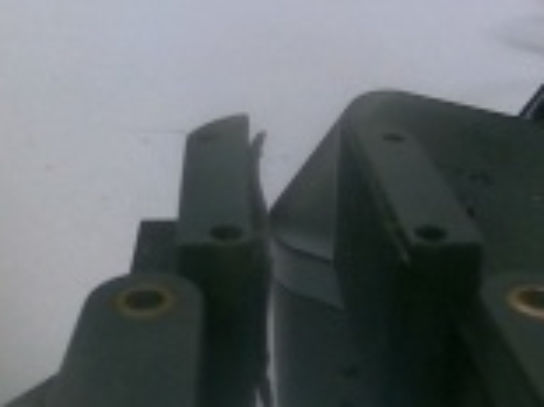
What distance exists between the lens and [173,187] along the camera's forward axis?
9.66 inches

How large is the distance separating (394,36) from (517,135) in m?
0.157

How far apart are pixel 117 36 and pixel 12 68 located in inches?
1.84

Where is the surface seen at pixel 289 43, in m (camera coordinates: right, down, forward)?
(0.007, -0.067, 0.314)

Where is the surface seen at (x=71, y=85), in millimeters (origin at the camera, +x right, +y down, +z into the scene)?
(-79, -47, 295)

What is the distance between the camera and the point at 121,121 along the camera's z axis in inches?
10.85

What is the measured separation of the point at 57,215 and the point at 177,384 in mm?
186

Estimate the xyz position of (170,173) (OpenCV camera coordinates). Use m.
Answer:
(-0.034, -0.010, 0.251)

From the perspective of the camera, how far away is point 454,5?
33.3 centimetres

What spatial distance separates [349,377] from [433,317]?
88mm

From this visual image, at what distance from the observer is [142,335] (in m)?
0.067

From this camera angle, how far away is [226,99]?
0.284 meters

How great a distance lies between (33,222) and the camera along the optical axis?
23.5 centimetres

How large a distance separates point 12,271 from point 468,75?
0.585 feet

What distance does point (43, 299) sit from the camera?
21.0cm

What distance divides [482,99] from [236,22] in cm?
11.4

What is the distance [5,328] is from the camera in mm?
203

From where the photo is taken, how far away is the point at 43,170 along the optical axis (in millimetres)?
254
